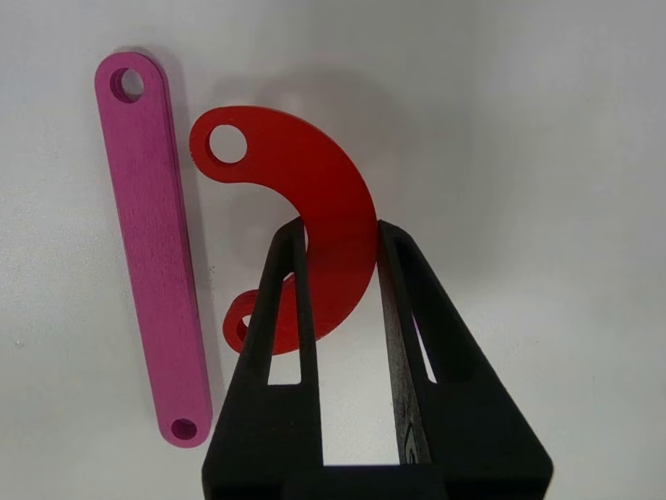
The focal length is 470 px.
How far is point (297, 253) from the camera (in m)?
0.114
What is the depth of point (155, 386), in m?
0.159
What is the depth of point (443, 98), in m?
0.132
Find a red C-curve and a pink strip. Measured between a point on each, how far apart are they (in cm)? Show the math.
Red C-curve: at (295, 161), depth ≈ 11.5 cm
Pink strip: at (138, 131), depth ≈ 13.1 cm
Difference across the image ≈ 4.6 cm
Depth difference = 13.1 - 11.5 = 1.6 cm
Straight-line distance = sqrt(difference across the image^2 + depth difference^2) = sqrt(4.6^2 + 1.6^2) = 4.9 cm
